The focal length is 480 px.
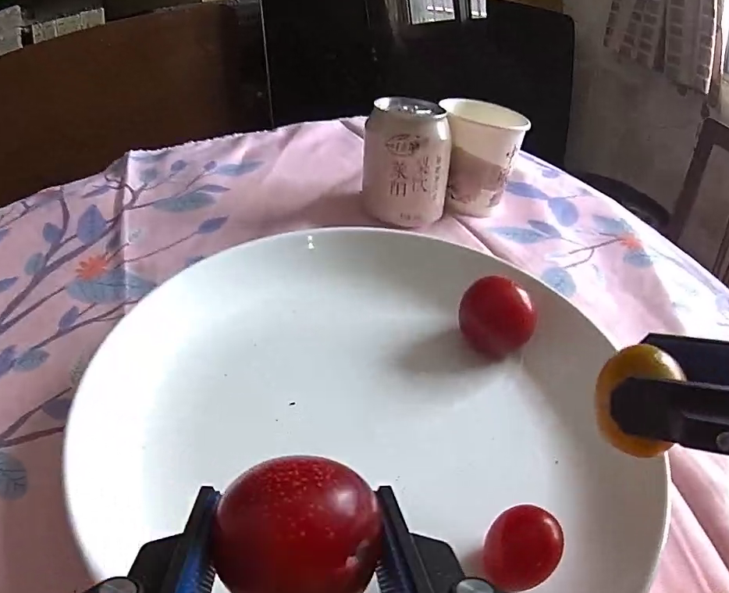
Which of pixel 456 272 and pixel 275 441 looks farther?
pixel 456 272

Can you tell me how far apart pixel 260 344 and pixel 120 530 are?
0.403 feet

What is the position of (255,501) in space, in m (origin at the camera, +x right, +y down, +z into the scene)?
(-0.021, 0.041, 0.089)

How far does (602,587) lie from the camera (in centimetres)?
13.7

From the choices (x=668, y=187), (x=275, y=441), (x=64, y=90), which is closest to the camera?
(x=275, y=441)

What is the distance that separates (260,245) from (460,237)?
6.35 inches

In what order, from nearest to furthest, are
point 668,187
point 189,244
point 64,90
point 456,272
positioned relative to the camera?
point 456,272
point 189,244
point 64,90
point 668,187

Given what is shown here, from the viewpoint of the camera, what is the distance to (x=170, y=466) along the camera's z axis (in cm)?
17.7

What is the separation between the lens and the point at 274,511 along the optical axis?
8.7 centimetres

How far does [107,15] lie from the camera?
88.3 cm

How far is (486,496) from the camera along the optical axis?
18.6cm

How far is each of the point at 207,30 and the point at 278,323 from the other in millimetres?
921

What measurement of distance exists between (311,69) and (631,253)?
0.84 meters

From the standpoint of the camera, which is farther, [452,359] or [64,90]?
[64,90]

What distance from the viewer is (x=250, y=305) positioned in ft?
0.84

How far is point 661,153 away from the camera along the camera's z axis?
1244 mm

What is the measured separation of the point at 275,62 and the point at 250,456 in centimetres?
94.8

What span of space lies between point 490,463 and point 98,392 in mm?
174

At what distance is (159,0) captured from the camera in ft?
2.95

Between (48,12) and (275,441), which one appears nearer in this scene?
(275,441)

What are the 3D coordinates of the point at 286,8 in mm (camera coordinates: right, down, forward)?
(-137, -619, 880)

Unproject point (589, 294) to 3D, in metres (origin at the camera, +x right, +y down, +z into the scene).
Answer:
(0.160, -0.007, 0.315)

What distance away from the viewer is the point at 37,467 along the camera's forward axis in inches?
6.91
